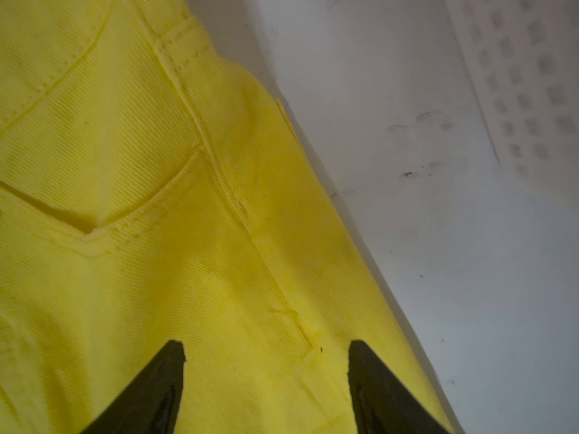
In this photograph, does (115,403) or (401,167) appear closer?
(115,403)

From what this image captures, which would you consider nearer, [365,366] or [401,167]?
[365,366]

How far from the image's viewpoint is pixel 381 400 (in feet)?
0.235

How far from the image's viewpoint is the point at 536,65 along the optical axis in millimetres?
97

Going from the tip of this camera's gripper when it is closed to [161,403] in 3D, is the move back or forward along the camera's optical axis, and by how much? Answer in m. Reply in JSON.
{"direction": "back", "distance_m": 0.022}

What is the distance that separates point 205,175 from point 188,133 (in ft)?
0.065

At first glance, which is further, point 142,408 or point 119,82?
point 119,82

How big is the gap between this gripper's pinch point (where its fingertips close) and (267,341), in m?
0.049

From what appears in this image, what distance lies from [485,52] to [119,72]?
160 mm

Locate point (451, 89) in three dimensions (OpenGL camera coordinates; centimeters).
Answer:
(8.6, 6.4, -13.8)

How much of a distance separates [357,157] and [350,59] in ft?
0.153

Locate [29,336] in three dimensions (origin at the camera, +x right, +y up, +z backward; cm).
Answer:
(-13.2, -5.7, -11.1)

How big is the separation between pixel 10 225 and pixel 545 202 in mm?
284

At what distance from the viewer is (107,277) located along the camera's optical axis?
106mm

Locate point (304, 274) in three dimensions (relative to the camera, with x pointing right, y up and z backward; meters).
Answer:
(0.007, -0.029, -0.134)

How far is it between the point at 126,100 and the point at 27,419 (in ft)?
0.535

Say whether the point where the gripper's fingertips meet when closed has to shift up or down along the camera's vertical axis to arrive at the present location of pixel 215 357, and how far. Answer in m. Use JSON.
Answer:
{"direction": "down", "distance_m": 0.026}

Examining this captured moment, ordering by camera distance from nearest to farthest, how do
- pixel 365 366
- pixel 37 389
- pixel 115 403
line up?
pixel 115 403, pixel 365 366, pixel 37 389

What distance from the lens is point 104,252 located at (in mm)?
103

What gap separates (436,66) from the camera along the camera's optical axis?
0.135 m

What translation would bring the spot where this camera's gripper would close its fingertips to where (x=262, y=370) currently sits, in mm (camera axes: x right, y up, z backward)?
(-6, -34, -49)

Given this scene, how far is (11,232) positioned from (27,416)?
93mm

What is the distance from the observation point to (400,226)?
0.146m

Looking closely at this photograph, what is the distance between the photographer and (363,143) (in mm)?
136

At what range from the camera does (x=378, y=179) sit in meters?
0.140

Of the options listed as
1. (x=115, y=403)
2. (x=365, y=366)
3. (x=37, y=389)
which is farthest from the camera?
(x=37, y=389)

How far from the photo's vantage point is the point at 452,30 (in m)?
0.133
